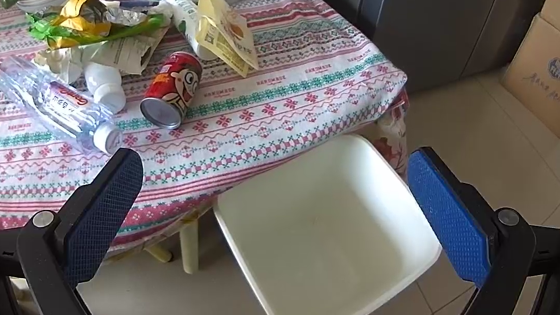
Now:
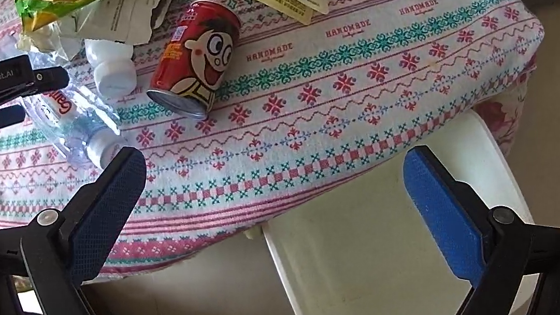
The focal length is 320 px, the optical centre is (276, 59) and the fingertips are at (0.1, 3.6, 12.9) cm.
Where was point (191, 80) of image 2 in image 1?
[175, 94]
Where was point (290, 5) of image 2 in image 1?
[234, 63]
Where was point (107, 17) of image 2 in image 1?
[111, 54]
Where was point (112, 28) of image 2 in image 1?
[115, 61]
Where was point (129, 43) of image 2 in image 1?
[123, 77]
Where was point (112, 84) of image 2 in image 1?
[109, 101]
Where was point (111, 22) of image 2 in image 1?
[114, 57]
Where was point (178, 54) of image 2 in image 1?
[166, 79]
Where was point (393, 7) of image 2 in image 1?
[300, 69]
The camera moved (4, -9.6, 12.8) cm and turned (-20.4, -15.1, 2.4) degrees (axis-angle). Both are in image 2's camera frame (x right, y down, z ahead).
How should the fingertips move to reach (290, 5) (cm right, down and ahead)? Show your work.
In image 1: (234, 63)
Lens distortion: small
With the camera's turn undone = (234, 63) rotated by (20.4, 15.1, -2.4) degrees = (317, -56)
Parallax in y = -56 − 5 = -61 px
Pixels from centre = -56 − 59 = -115 px
Depth = (focal length × move down − pixels from centre × move ahead) ÷ parallax = (320 × (-9.6) − (-115) × 12.8) ÷ (-61) = (-3072 − (-1472)) ÷ (-61) = -1600 ÷ (-61) = 26.2 cm
Right of the camera = (x − centre x) × depth ÷ focal length = (290 − 276) × 26.2 ÷ 320 = 1.1 cm
Down from the camera = (y − centre y) × depth ÷ focal length = (5 − 59) × 26.2 ÷ 320 = -4.4 cm
From the fingertips = (right, down, depth) − fingertips = (1.1, -4.4, 26.2) − (0.1, 3.6, 12.9) = (1.0, -8.0, 13.3) cm
Is that point where the fingertips would close? no
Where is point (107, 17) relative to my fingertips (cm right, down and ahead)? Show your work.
In image 1: (111, 54)
Lens distortion: significant, but it mostly cancels in the depth
With the camera's turn undone = (111, 54) rotated by (20.4, 15.1, -2.4) degrees = (198, -55)
Parallax in x = 198 − 107 = 91 px
Pixels from centre = 198 − 276 = -78 px
Depth = (focal length × move right − pixels from centre × move ahead) ÷ parallax = (320 × 4 − (-78) × 12.8) ÷ 91 = (1280 − (-998.4)) ÷ 91 = 2278.4 ÷ 91 = 25.0 cm
Right of the camera ≈ -14.7 cm
Down from the camera ≈ -3.7 cm
From the fingertips = (right, down, depth) − fingertips = (-14.7, -3.7, 25.0) − (0.1, 3.6, 12.9) = (-14.8, -7.3, 12.1) cm
Is that point where the fingertips would close? no
